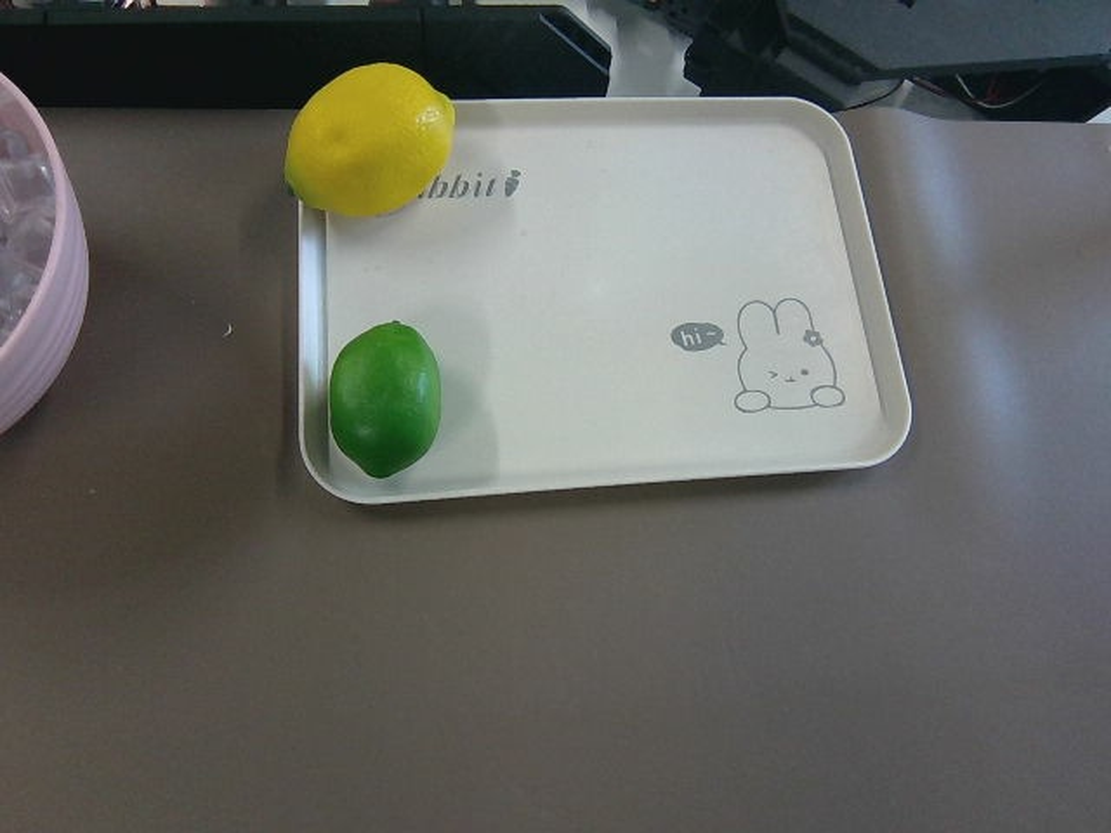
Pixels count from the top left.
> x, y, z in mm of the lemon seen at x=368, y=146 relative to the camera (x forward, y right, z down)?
[382, -89, -130]
